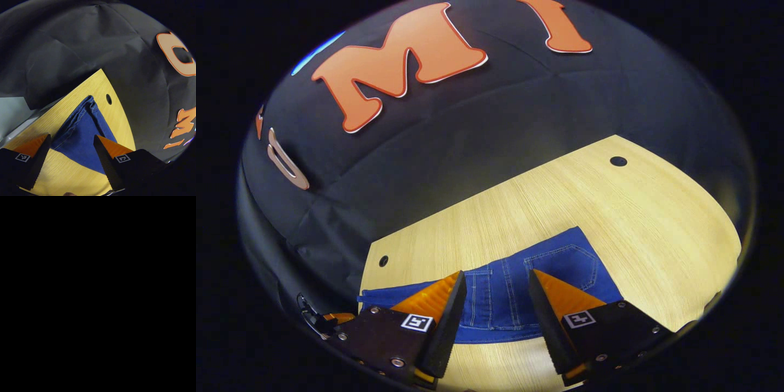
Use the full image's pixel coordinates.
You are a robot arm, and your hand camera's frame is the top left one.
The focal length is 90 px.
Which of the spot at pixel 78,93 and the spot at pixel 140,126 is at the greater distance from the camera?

the spot at pixel 140,126

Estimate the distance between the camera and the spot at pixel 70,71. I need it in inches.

about 20.2 inches

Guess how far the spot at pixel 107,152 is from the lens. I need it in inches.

about 3.6 inches

